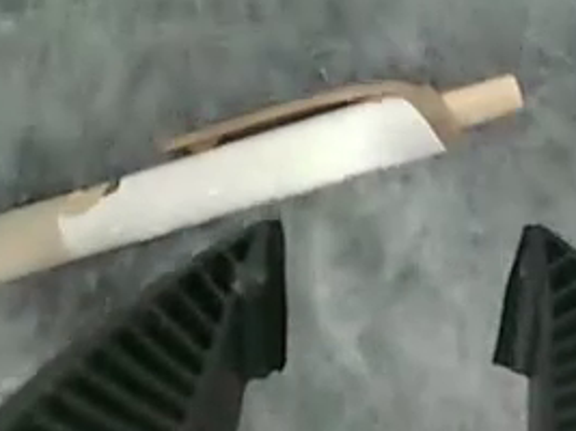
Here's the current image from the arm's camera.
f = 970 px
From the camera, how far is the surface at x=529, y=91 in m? 0.152 m
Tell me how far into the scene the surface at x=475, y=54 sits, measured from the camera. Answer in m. 0.153 m
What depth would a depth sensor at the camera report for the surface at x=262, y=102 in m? 0.166 m
